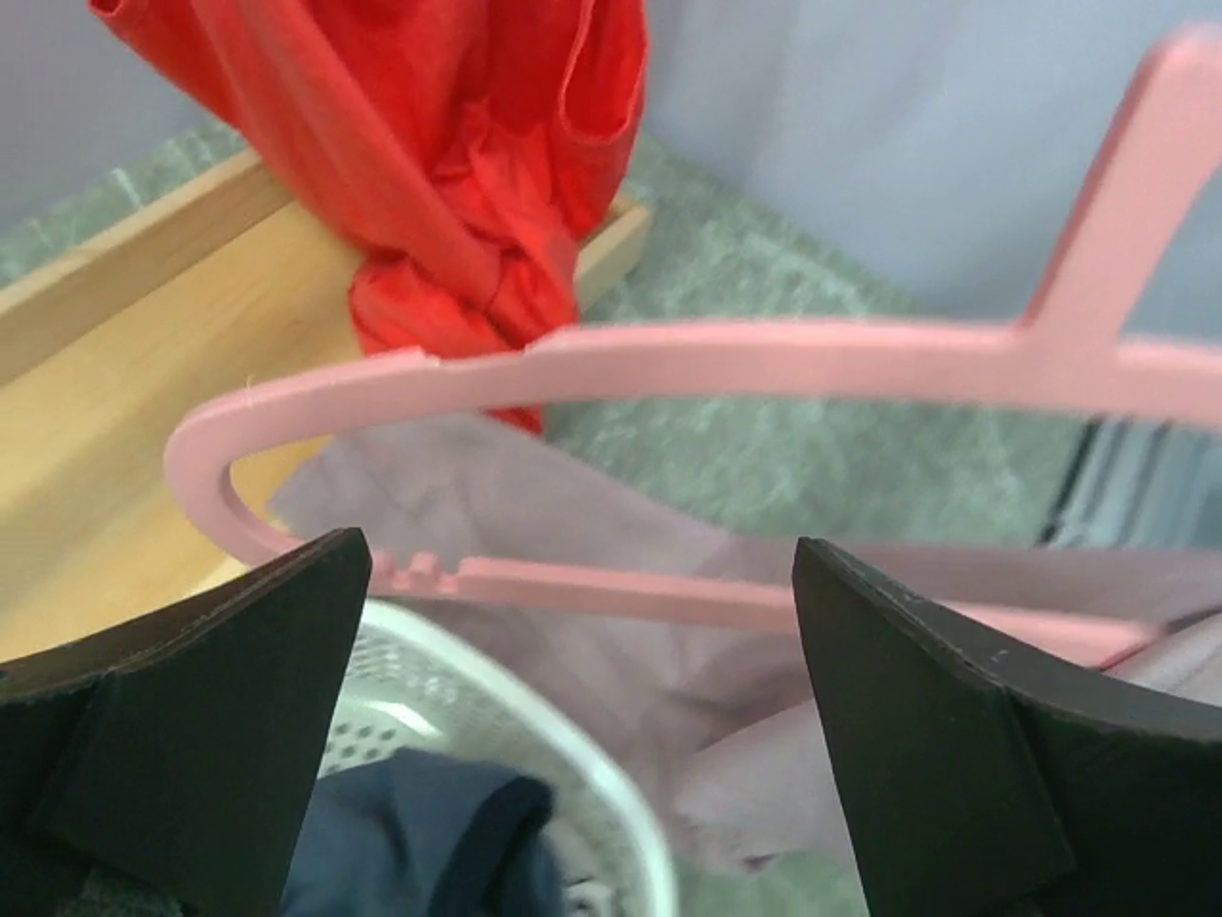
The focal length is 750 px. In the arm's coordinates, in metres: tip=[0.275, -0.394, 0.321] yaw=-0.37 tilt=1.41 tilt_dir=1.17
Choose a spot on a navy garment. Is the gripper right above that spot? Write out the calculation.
Navy garment: pixel (417, 831)
Spot straight below the gripper: (511, 751)
Gap right in the image ≈ -0.035 m
Gap up in the image ≈ -0.039 m
Image right, in the arm's axes = (cos(yaw), sin(yaw)) = (cos(-0.37), sin(-0.37)) = (0.932, -0.362)
Image up, in the arm's axes = (-sin(yaw), cos(yaw)) = (0.362, 0.932)
Move = gap right × image right + gap up × image up = -0.035 × (0.932, -0.362) + (-0.039) × (0.362, 0.932) = (-0.047, -0.024) m
Target = tip + move = (0.275, -0.394) + (-0.047, -0.024) = (0.228, -0.418) m
Distance to move = √((-0.047)² + (-0.024)²) = 0.053 m
Lined up (within 0.02 m)? 0.053 ≥ 0.02, so no
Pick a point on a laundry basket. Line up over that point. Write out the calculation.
Laundry basket: pixel (422, 688)
Spot straight below the gripper: (511, 751)
Gap right in the image ≈ -0.046 m
Gap up in the image ≈ 0.031 m
Image right, in the arm's axes = (cos(yaw), sin(yaw)) = (cos(-0.37), sin(-0.37)) = (0.932, -0.362)
Image up, in the arm's axes = (-sin(yaw), cos(yaw)) = (0.362, 0.932)
Move = gap right × image right + gap up × image up = -0.046 × (0.932, -0.362) + 0.031 × (0.362, 0.932) = (-0.032, 0.046) m
Target = tip + move = (0.275, -0.394) + (-0.032, 0.046) = (0.243, -0.348) m
Distance to move = √((-0.032)² + 0.046²) = 0.056 m
Lined up before moving (within 0.02 m)? 0.056 ≥ 0.02, so no
